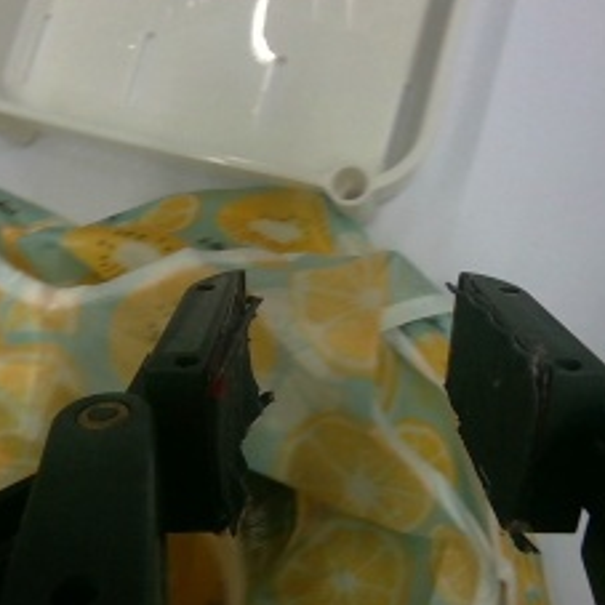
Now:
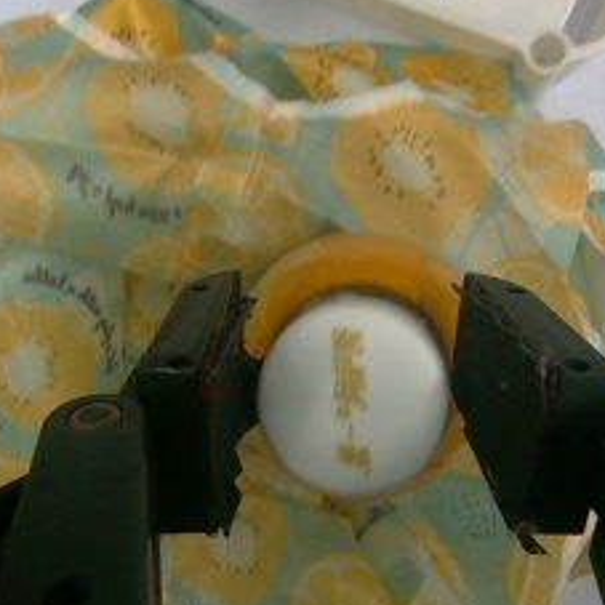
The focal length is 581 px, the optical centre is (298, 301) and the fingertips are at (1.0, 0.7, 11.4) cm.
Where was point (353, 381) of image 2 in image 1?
out of view
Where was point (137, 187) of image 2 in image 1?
out of view
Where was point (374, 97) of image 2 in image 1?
[154, 270]
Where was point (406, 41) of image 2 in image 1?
[233, 184]
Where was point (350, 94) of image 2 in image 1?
[135, 269]
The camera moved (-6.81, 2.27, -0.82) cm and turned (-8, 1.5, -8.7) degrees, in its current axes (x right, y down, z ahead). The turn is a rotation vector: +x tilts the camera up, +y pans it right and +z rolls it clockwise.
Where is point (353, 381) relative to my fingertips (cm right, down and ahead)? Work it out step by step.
Match in image 1: out of view, so can't triangulate
Depth ≈ 10.0 cm
Right of the camera = (x − centre x) × depth / focal length = (353 − 298) × 10.0 / 581 = 0.9 cm
Down from the camera = (y − centre y) × depth / focal length = (381 − 301) × 10.0 / 581 = 1.4 cm
Offset = (right, down, depth) − fingertips = (0.9, 1.4, 10.0) − (1.0, 0.7, 11.4) = (-0.1, 0.7, -1.4) cm
Would the fingertips close on that exact spot? yes
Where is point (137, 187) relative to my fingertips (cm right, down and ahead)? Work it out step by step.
Match in image 1: out of view, so can't triangulate
Depth ≈ 18.1 cm
Right of the camera = (x − centre x) × depth / focal length = (137 − 298) × 18.1 / 581 = -5.0 cm
Down from the camera = (y − centre y) × depth / focal length = (187 − 301) × 18.1 / 581 = -3.6 cm
Offset = (right, down, depth) − fingertips = (-5.0, -3.6, 18.1) − (1.0, 0.7, 11.4) = (-6.0, -4.3, 6.7) cm
Would the fingertips close on that exact spot? no
